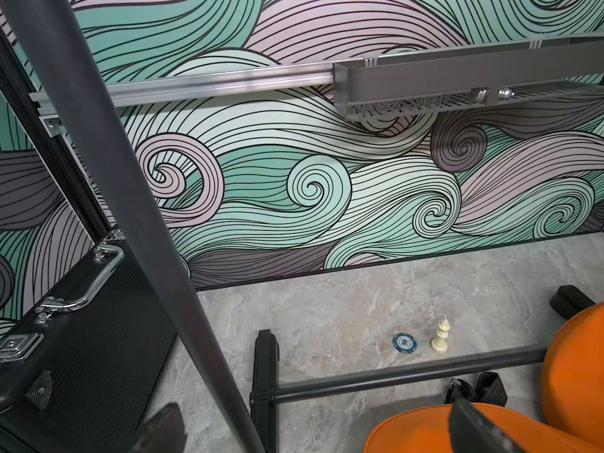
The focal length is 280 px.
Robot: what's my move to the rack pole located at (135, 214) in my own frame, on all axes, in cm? 9.2 cm to the left, 4.0 cm up, 7.3 cm forward.
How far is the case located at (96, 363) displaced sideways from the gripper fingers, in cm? 26.2 cm to the left.
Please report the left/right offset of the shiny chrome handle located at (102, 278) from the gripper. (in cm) 26.4 cm to the left.
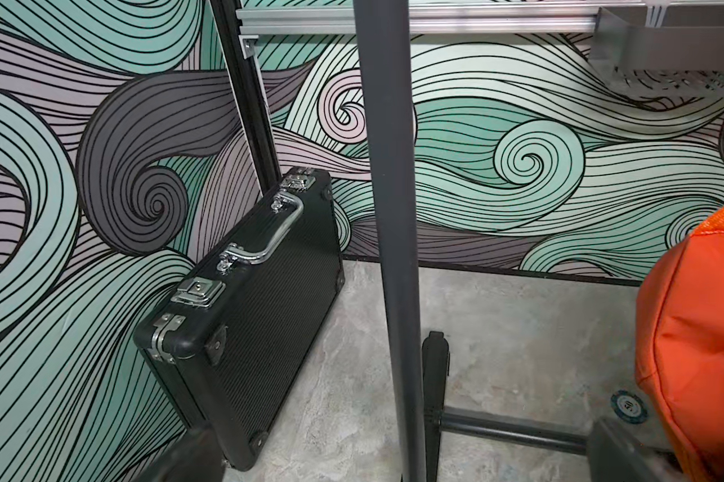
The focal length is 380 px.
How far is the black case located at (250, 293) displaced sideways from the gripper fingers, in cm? 15.1 cm to the left.
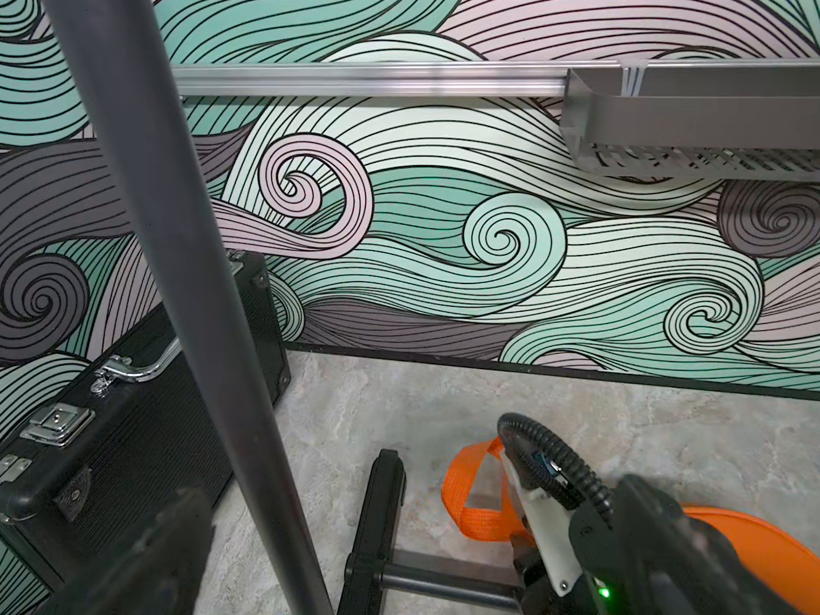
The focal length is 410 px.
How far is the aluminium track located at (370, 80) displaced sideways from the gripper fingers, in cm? 4.4 cm to the left.
